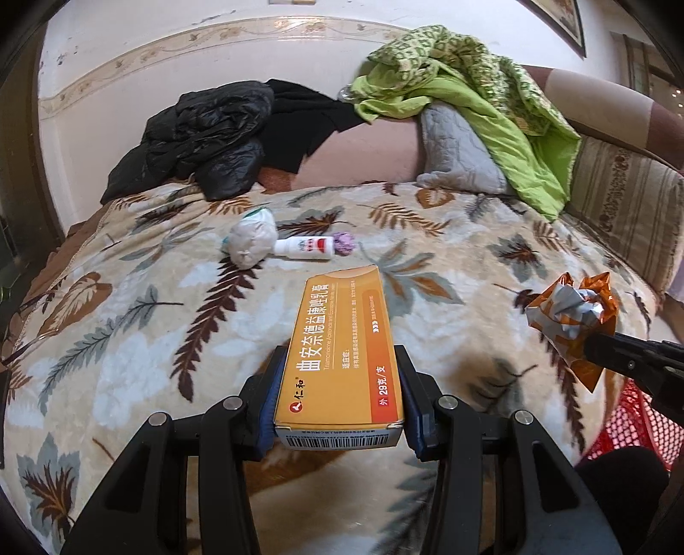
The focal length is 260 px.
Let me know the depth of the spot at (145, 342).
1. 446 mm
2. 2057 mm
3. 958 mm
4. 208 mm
4
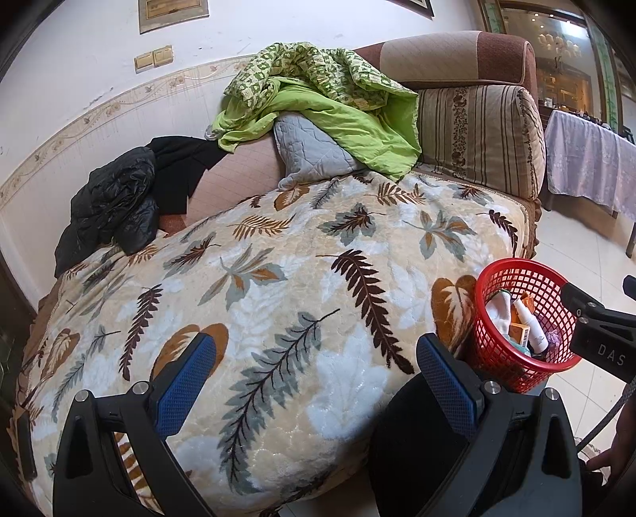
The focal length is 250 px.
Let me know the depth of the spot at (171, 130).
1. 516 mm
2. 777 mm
2
